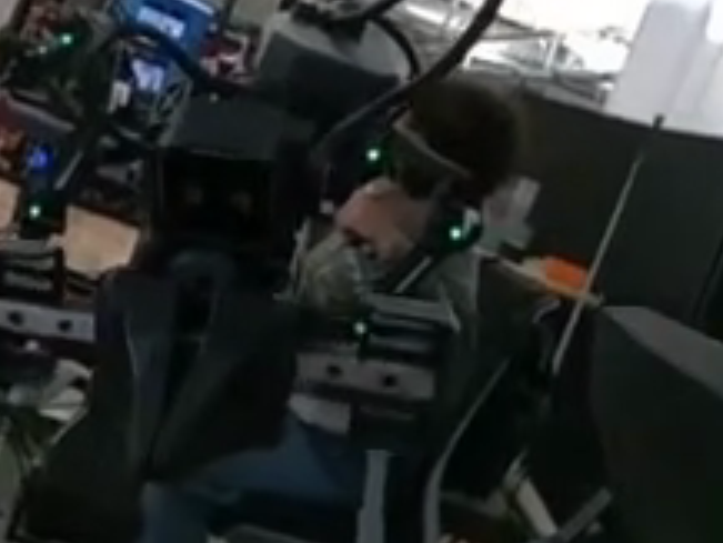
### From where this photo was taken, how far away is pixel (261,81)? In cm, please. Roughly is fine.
Relative to the camera, pixel (261,81) sits at a depth of 44 cm.

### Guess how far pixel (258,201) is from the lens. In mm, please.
The z-distance from the camera to pixel (258,201) is 399 mm.

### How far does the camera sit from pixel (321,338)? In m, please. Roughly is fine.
The z-distance from the camera to pixel (321,338) is 0.41 m.

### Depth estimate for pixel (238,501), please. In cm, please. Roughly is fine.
The distance between the lens and pixel (238,501) is 190 cm.

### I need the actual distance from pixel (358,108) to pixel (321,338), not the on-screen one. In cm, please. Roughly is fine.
Going straight from pixel (358,108) to pixel (321,338) covers 10 cm.

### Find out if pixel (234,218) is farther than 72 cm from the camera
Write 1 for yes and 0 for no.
0

